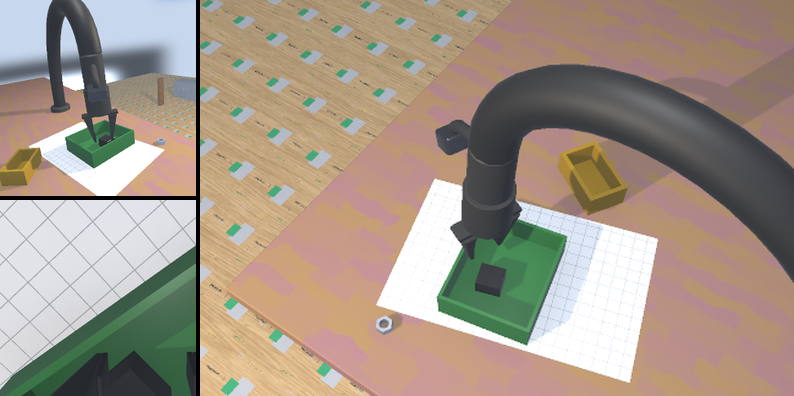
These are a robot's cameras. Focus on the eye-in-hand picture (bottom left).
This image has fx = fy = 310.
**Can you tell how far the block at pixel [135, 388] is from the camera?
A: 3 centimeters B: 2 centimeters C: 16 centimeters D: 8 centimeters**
C: 16 centimeters

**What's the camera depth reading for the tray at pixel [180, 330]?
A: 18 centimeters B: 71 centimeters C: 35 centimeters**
A: 18 centimeters

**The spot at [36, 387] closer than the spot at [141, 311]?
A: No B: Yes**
A: No

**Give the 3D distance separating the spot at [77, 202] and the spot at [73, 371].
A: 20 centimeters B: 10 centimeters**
B: 10 centimeters

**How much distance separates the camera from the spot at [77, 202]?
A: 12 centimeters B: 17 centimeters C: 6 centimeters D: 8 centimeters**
B: 17 centimeters

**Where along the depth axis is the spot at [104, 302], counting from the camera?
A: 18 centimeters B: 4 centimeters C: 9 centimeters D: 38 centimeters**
A: 18 centimeters

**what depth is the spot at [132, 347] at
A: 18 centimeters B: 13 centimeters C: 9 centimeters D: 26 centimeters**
A: 18 centimeters

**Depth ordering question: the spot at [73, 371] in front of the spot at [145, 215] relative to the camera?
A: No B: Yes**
A: No

